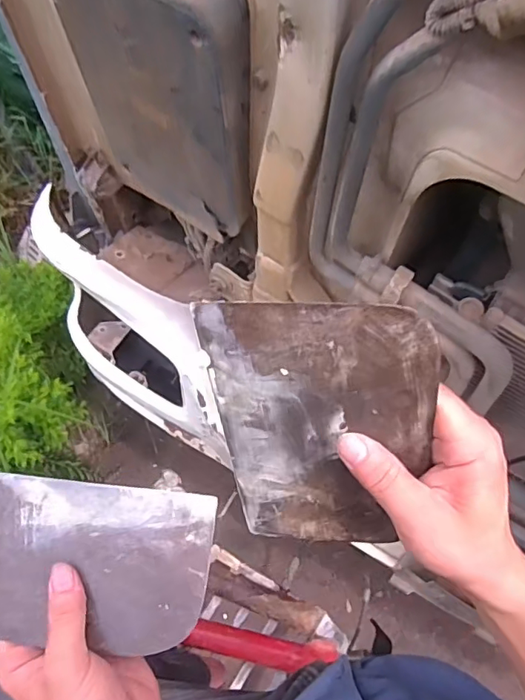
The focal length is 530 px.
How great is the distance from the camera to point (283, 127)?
0.608 m

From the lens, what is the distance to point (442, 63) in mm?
516

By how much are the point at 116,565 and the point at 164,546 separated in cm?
3.4

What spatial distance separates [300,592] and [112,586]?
1751mm

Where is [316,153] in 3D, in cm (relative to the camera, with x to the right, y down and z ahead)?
(5.5, -18.9, 60.2)

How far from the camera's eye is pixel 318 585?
1.876m

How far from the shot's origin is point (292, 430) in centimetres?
29.8

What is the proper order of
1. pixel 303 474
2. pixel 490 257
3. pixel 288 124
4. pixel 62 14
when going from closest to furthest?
pixel 303 474
pixel 288 124
pixel 62 14
pixel 490 257

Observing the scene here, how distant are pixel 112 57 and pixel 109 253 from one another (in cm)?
55.7

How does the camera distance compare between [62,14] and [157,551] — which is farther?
[62,14]

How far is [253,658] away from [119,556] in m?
0.797

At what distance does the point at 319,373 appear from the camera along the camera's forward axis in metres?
0.268

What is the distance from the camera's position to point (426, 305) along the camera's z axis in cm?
65.2

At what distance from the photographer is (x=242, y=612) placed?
3.369 feet

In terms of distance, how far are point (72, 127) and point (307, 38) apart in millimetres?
593

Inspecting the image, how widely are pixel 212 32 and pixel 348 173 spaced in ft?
0.582

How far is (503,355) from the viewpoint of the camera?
64.6 cm

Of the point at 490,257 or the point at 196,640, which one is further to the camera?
the point at 196,640

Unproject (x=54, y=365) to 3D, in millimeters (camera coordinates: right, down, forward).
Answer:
(-774, 84, 2006)

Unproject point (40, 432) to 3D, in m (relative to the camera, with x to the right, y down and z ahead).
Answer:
(-0.765, 0.304, 1.805)

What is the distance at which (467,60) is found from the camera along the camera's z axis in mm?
505

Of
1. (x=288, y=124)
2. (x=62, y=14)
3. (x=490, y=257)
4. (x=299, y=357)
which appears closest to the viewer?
(x=299, y=357)

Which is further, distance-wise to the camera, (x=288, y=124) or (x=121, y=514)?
(x=288, y=124)
